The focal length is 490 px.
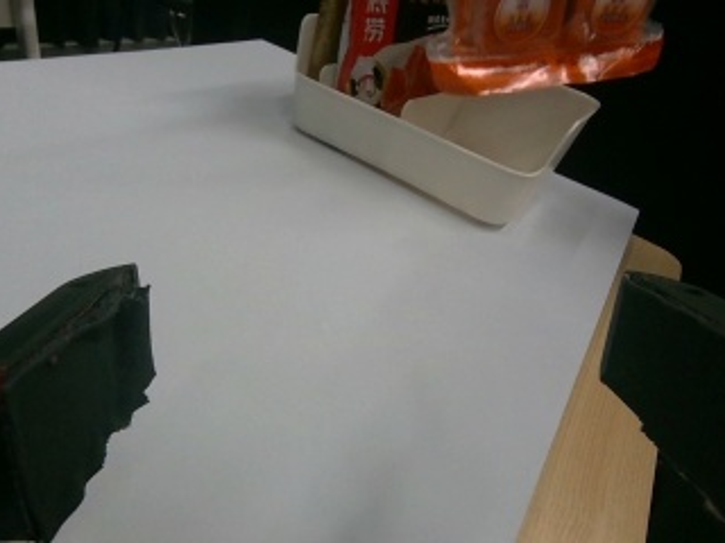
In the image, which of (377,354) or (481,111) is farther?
(481,111)

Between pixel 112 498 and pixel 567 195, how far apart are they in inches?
18.25

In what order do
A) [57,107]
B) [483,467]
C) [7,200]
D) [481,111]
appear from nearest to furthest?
[483,467] < [7,200] < [57,107] < [481,111]

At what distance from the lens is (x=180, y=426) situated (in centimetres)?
18.8

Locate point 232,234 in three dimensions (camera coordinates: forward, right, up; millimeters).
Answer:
(295, -80, 23)

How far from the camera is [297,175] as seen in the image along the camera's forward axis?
0.38 meters

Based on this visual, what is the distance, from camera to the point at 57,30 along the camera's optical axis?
6.575ft

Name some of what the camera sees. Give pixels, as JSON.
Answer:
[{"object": "white rectangular plastic bin", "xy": [461, 145]}]

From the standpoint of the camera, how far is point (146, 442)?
17.9 cm

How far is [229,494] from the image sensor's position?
17.3 centimetres

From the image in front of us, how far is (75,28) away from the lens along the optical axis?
2056mm

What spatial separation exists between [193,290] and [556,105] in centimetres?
35.5

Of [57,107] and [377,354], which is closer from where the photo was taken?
[377,354]

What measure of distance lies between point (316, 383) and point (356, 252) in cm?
11.4

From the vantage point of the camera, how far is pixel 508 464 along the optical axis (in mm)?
220

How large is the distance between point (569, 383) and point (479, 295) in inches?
2.90

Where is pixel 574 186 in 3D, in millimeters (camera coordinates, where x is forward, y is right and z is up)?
(518, 216, 87)

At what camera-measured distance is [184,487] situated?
170mm
